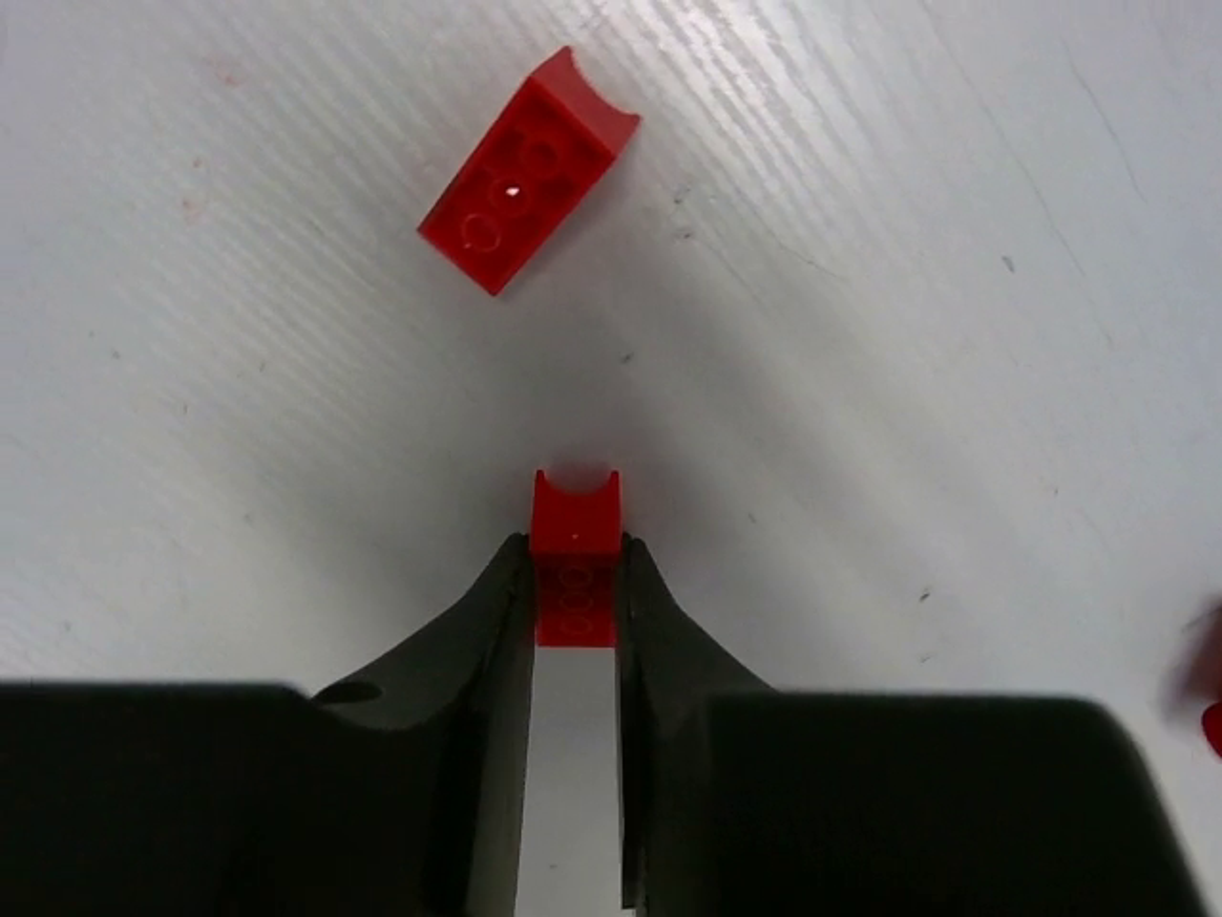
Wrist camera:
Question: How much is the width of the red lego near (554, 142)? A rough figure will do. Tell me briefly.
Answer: About 15mm, judging by the image.

